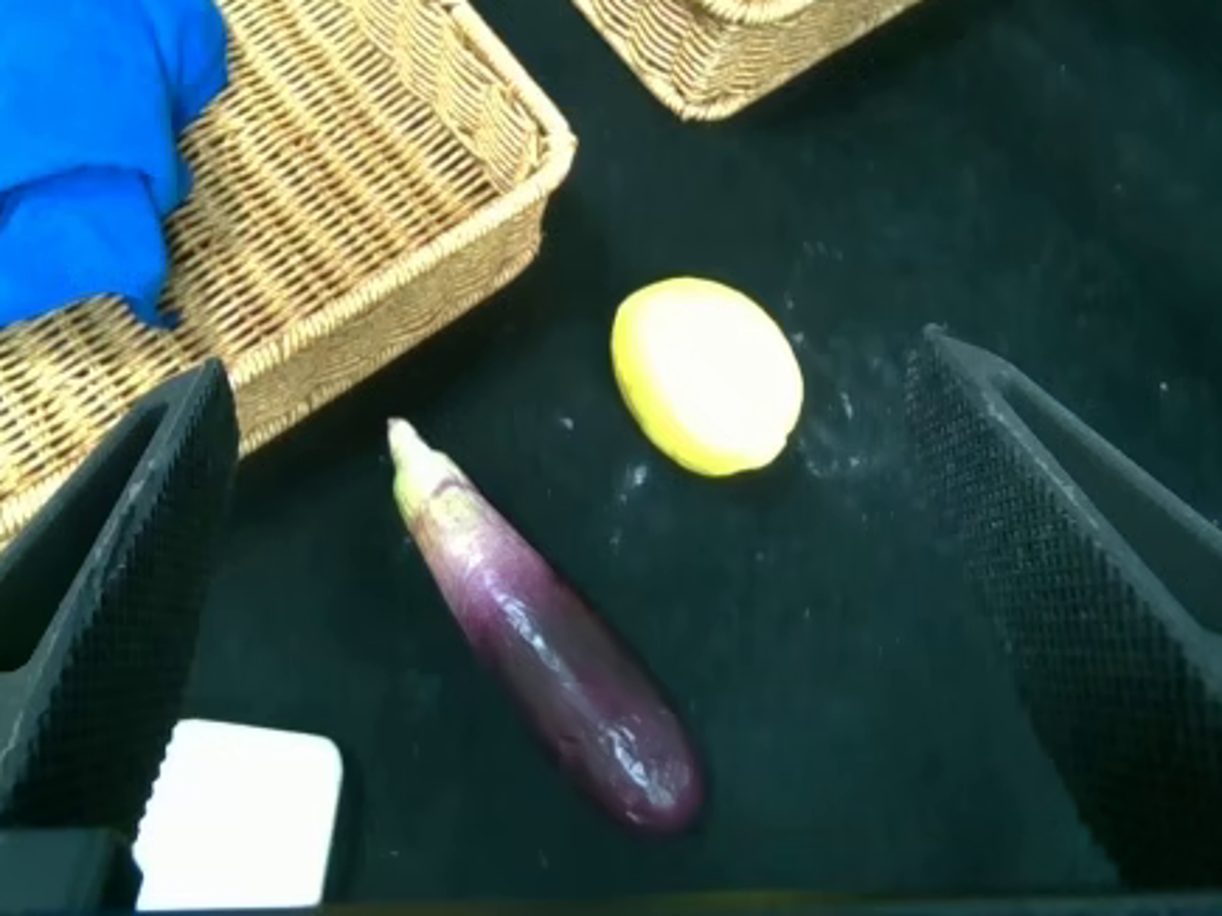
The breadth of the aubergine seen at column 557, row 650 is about 0.038 m.
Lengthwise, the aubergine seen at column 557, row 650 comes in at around 0.168 m.
